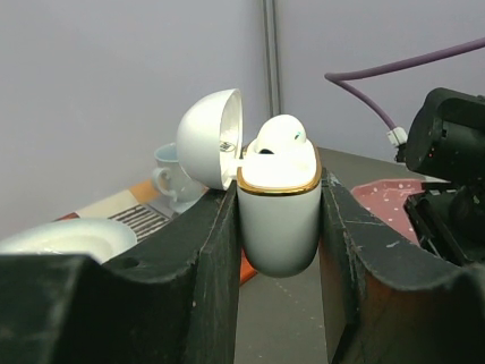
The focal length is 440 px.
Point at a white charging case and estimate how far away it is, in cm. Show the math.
Position in the image: (278, 185)
Endpoints: (206, 97), (315, 251)
Apparent size = sqrt((315 - 206)^2 + (251 - 97)^2) = 189 px
Actual size: about 5.1 cm
Depth = focal length * actual size / apparent size = 440 * 5.1 / 189 = 11.9 cm
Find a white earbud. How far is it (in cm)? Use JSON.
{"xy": [283, 133], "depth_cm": 12.9}
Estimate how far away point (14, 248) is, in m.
0.573
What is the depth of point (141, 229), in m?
0.656
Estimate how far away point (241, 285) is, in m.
0.531
